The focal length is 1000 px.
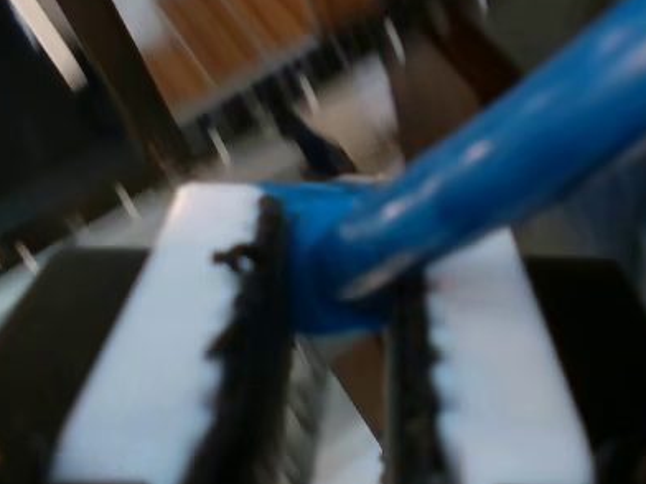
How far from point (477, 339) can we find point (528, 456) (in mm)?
14

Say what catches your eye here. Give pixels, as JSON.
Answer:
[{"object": "bright blue cable", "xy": [602, 71]}]

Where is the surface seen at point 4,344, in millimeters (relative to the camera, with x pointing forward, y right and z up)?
(83, -26, -8)

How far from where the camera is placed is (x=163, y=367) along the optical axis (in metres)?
0.080

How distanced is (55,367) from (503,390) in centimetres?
3.5

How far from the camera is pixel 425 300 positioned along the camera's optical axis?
0.088 meters

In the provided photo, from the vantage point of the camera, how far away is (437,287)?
9.0 centimetres

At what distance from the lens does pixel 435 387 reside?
77 mm

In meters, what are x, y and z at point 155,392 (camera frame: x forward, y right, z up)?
(0.077, -0.013, -0.011)

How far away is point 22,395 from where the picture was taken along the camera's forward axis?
76 millimetres

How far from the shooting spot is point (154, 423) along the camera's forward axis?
7.3 centimetres

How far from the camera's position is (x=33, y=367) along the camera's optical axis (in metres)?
0.080

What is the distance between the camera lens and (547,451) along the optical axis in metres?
0.070
